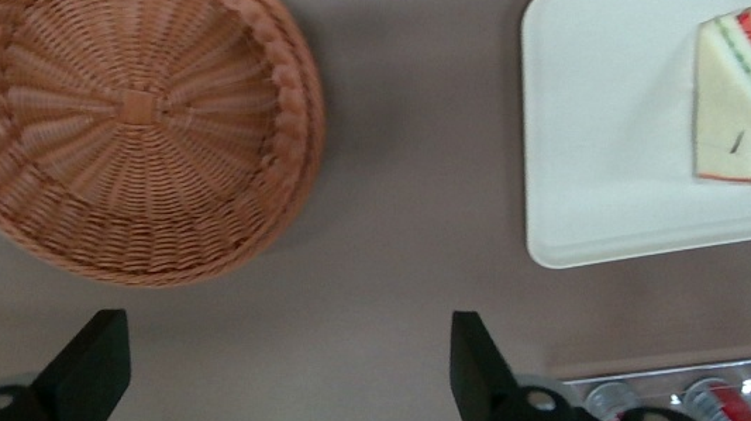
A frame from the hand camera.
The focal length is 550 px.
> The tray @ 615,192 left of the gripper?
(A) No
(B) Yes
(A)
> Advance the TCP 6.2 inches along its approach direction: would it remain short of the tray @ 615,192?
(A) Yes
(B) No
(A)
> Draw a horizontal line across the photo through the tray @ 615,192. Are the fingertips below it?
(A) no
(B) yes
(B)
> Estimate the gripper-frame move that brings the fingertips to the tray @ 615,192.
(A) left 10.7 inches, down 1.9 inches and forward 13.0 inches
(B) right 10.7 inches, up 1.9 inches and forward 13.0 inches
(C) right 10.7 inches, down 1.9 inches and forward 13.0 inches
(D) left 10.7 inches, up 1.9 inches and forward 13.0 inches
(C)
